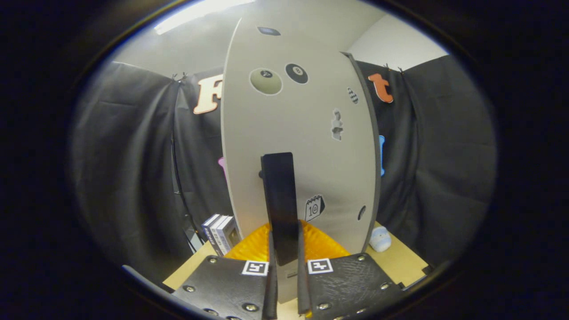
From the lens, the spot at x=214, y=192 is about 747mm away.
Depth-wise, of the spot at x=189, y=213 and the spot at x=202, y=102, the nearer is the spot at x=202, y=102.
The spot at x=186, y=93 has a depth from the camera of 659mm.
The depth of the spot at x=219, y=76 is 643mm.
The spot at x=342, y=260 lies at roughly 67mm from the camera.
The spot at x=342, y=260 lies at a distance from the spot at x=214, y=192 of about 825mm.
